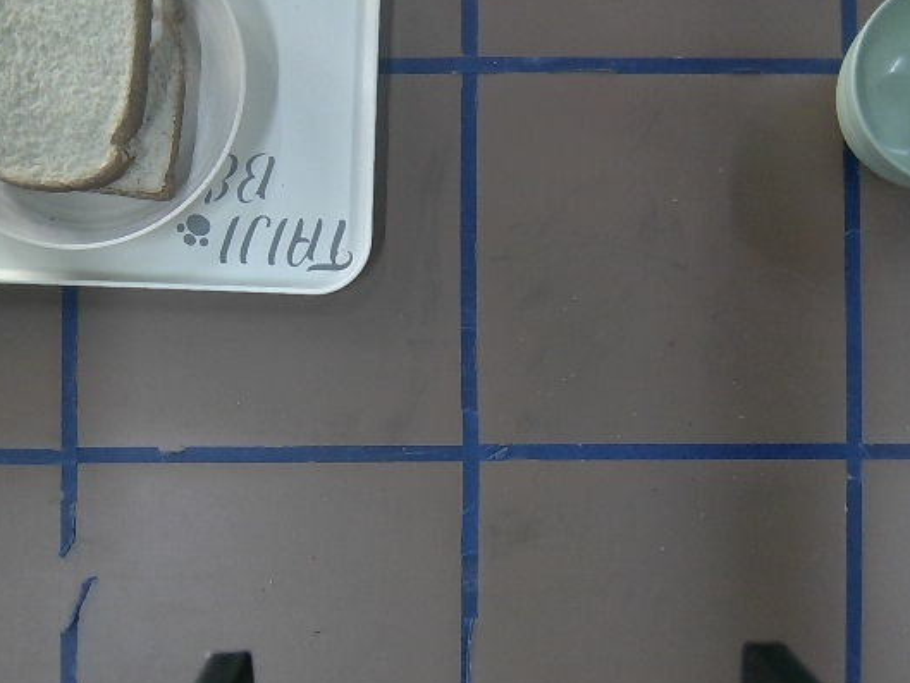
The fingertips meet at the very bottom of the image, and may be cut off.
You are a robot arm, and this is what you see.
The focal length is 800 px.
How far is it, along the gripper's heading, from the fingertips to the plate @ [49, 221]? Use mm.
I'd say 341 mm.
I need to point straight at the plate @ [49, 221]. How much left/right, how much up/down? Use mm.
Roughly 248 mm left and 116 mm up.
